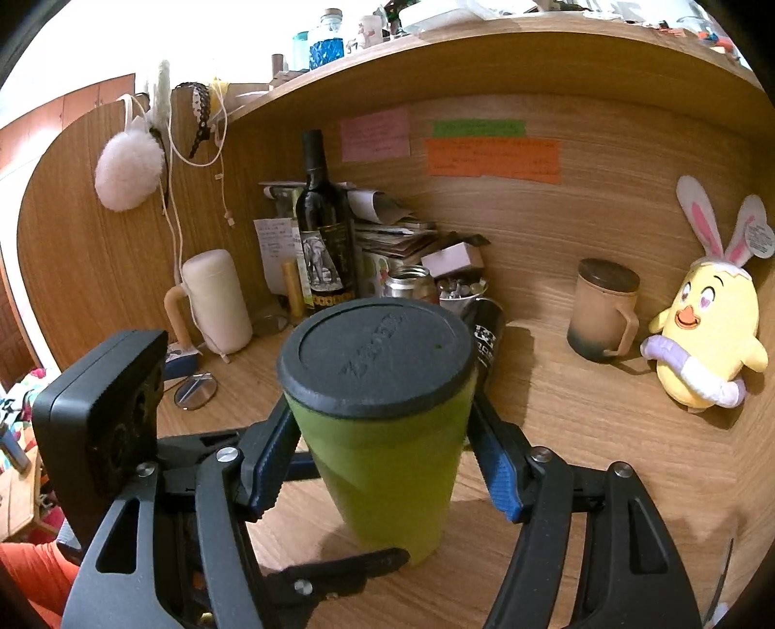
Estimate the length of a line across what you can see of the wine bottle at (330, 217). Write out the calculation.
True size ≈ 7.1 cm
Opposite edges: (298, 223), (350, 214)
Apparent size = √((350 - 298)² + (223 - 214)²) = 53 px
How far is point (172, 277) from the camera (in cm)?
38.8
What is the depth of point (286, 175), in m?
0.503
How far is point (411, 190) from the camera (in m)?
0.474
